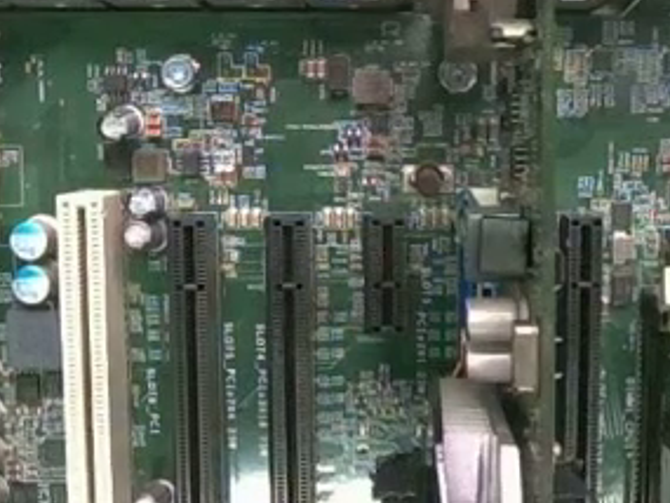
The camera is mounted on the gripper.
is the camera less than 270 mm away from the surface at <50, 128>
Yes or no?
Yes.

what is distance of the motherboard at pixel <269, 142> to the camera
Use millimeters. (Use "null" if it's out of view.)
Approx. 199 mm.

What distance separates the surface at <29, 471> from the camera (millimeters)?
Approx. 211 mm.

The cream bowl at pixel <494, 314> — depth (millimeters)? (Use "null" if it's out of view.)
null

